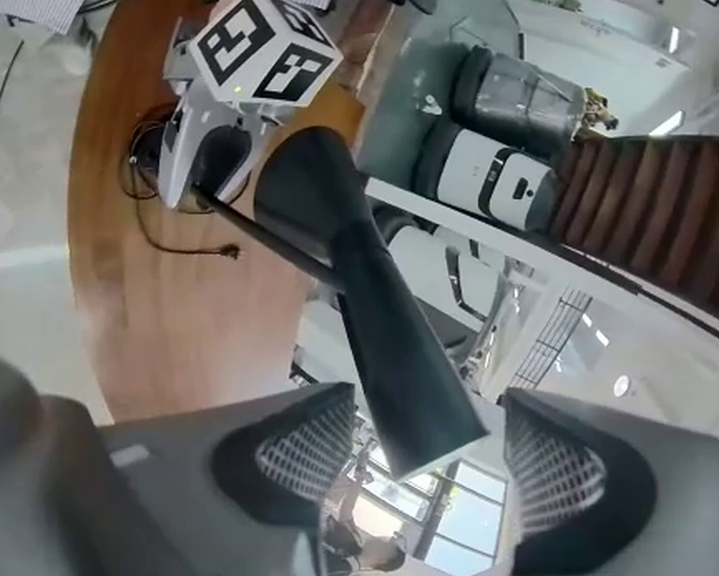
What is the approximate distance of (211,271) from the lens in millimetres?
556

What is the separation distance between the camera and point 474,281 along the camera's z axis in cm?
143.1

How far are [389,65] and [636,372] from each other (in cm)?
689.3

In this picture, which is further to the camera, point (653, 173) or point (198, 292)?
point (653, 173)

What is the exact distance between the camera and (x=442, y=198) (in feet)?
6.295

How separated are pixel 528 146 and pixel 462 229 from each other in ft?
4.953

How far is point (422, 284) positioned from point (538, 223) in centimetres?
118.1

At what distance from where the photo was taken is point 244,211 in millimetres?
532

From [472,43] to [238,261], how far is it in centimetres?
252.0

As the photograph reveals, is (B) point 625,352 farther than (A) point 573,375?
No

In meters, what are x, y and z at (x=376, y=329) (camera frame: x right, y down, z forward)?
(0.008, 0.020, 0.124)

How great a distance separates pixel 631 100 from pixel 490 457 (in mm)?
4690

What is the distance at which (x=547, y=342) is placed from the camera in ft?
17.294

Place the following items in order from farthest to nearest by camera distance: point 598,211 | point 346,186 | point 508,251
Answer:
1. point 598,211
2. point 508,251
3. point 346,186

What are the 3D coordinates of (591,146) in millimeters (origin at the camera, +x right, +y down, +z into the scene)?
(2446, -1543, 1698)

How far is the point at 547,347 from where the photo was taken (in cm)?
528.0

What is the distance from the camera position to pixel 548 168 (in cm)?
136.6

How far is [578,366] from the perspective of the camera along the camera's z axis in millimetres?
4593

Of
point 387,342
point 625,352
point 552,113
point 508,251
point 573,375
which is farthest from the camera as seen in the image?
point 573,375

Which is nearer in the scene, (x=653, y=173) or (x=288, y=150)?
(x=288, y=150)

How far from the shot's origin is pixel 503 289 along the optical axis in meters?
1.367

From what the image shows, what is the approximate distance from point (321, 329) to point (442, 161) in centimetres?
149.0

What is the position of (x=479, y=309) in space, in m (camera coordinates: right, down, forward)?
(0.713, 0.143, 1.398)
